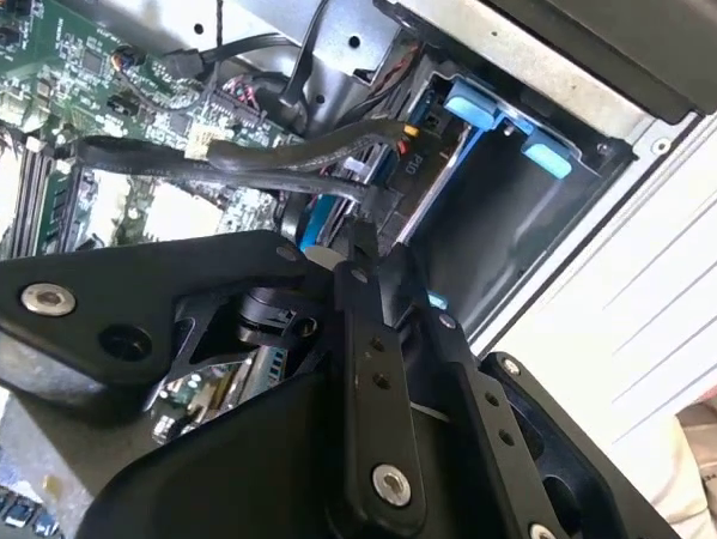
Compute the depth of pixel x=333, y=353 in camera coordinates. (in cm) 9.1 centimeters.
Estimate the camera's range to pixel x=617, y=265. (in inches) 13.7 inches.
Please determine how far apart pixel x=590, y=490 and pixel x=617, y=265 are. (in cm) 30.5 centimeters.
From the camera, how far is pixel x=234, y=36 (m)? 0.267 meters.
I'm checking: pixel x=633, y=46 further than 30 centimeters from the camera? No.
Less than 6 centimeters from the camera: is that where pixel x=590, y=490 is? No.
